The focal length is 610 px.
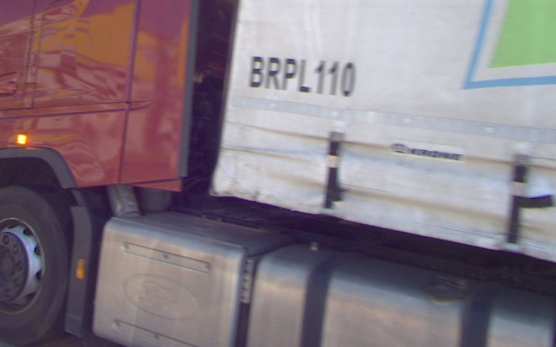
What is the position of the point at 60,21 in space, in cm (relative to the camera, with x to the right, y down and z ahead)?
(-133, -89, 355)

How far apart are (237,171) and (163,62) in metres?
0.73

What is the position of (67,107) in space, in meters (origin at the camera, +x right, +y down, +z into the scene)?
(-1.26, -0.38, 3.51)

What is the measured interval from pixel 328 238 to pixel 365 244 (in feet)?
1.40

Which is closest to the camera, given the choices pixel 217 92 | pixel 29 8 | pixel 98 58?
pixel 217 92

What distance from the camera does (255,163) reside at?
9.78 ft

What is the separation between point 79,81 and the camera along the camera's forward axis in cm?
349

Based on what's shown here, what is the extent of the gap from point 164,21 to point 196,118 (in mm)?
557

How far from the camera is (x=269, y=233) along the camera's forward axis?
11.5ft

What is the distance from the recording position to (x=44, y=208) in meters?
3.54

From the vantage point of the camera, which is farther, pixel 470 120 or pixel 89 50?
pixel 89 50

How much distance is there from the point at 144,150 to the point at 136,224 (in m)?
0.41

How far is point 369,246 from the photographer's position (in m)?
3.33

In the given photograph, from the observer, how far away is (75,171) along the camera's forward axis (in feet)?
11.3

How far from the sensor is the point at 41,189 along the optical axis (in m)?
3.58

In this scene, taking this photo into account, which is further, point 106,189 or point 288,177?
point 106,189

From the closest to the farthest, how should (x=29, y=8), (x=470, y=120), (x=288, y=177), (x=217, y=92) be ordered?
(x=470, y=120) → (x=288, y=177) → (x=217, y=92) → (x=29, y=8)

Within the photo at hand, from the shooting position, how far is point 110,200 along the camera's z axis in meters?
3.96

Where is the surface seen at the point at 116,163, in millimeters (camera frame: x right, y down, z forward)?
(-912, -50, 3354)

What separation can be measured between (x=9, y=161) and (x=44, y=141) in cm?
34

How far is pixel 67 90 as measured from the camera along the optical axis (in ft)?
11.6

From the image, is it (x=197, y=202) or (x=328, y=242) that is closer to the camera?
(x=197, y=202)

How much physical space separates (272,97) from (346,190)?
59 cm
